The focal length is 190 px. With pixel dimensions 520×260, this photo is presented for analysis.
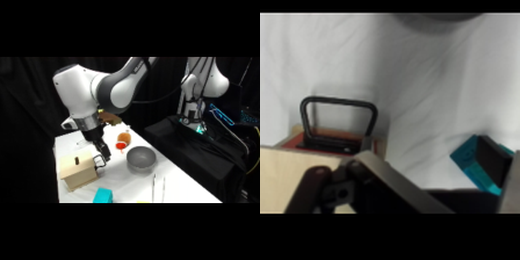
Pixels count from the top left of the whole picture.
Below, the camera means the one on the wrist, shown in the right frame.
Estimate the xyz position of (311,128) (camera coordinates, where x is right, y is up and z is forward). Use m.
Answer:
(-0.127, 0.003, 0.312)

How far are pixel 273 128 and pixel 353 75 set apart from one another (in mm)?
157

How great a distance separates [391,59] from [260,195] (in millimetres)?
257

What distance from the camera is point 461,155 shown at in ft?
1.049

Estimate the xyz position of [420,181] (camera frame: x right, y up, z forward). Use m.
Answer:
(0.054, -0.091, 0.352)

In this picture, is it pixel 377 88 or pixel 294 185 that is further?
pixel 377 88

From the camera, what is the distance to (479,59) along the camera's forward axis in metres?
0.299

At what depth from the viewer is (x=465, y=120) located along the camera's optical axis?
326mm

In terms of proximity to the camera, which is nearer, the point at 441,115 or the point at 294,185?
the point at 294,185

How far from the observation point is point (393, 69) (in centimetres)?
29.6

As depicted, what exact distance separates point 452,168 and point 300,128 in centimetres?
26.7

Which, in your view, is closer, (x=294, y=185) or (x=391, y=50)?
(x=294, y=185)

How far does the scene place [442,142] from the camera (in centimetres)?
33.5

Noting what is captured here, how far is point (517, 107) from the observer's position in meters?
0.324

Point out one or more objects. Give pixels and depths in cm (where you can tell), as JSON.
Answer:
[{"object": "teal block", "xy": [474, 161]}, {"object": "white worktop", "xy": [431, 70], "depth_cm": 30.0}, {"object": "small orange-brown wooden drawer", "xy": [327, 139], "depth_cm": 29.7}]

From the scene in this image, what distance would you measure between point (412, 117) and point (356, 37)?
152 millimetres

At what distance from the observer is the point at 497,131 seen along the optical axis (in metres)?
0.334

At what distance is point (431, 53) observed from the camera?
0.960 feet
